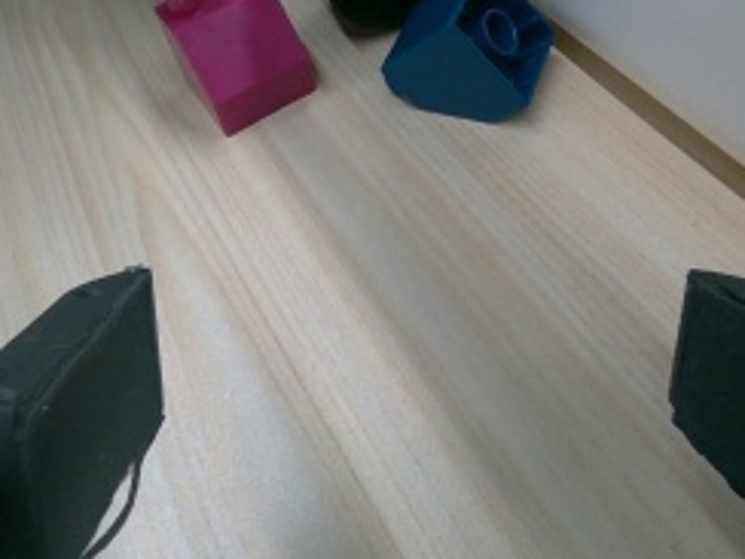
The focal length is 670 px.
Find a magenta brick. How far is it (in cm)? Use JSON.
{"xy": [236, 41], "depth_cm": 18.7}
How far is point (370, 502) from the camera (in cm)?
13.4
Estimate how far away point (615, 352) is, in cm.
14.4
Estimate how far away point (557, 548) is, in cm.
12.5
